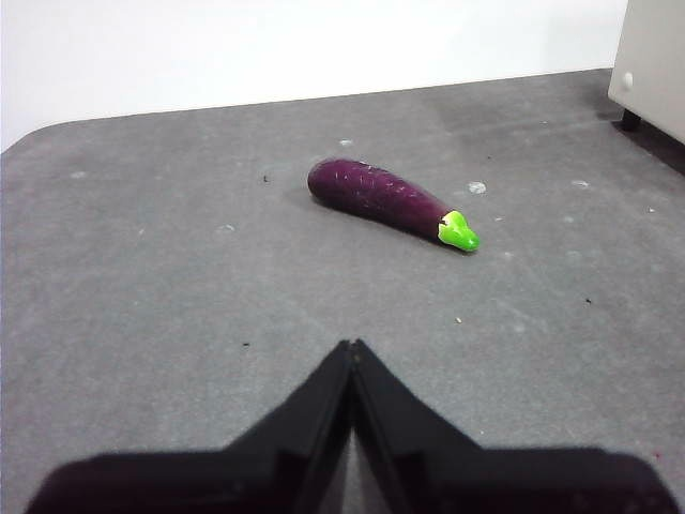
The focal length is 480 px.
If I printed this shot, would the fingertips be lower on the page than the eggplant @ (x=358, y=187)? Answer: Yes.
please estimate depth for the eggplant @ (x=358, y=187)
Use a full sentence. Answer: The eggplant sits 15.8 inches from the camera.
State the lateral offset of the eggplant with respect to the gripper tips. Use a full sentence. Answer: The TCP must translate sideways to align with the eggplant, by 0.2 inches to the right.
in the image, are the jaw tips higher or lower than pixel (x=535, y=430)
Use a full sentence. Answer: The jaw tips are higher in the image.
